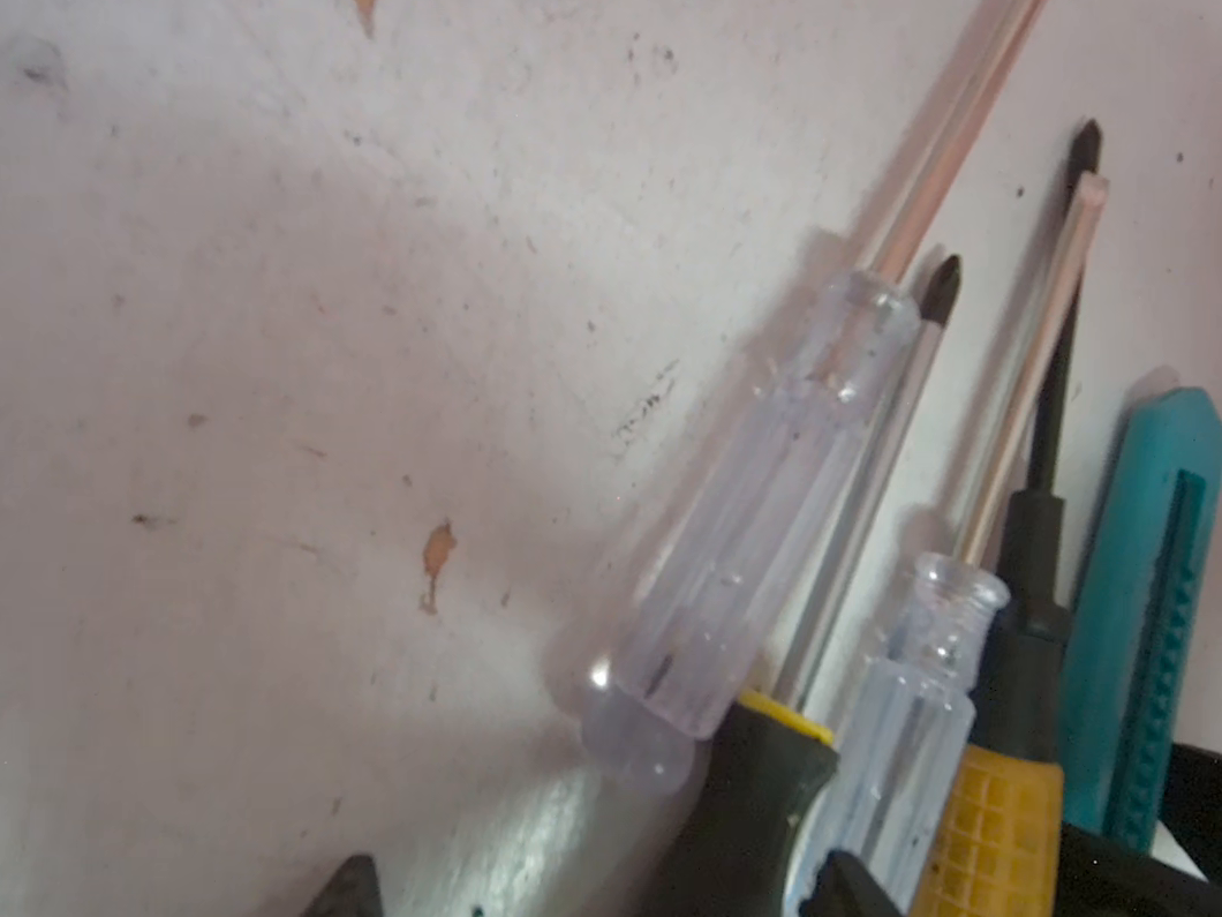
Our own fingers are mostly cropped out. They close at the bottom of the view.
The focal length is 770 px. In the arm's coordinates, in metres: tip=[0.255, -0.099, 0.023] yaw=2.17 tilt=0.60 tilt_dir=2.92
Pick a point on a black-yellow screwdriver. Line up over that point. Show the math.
Black-yellow screwdriver: at (746, 817)
Going straight down, the gripper lands at: (531, 847)
Error right in the image ≈ 0.027 m
Error up in the image ≈ 0.004 m
Image right, in the arm's axes = (cos(yaw), sin(yaw)) = (cos(2.17), sin(2.17)) = (-0.564, 0.826)
Image up, in the arm's axes = (-sin(yaw), cos(yaw)) = (-0.826, -0.564)
Move = error right · image right + error up · image up = 0.027 · (-0.564, 0.826) + 0.004 · (-0.826, -0.564) = (-0.019, 0.020) m
Goal = tip + move = (0.255, -0.099) + (-0.019, 0.020) = (0.236, -0.079) m
Distance to move = √((-0.019)² + 0.020²) = 0.028 m
Lined up to begin with (within 0.02 m)? 0.028 ≥ 0.02, so no
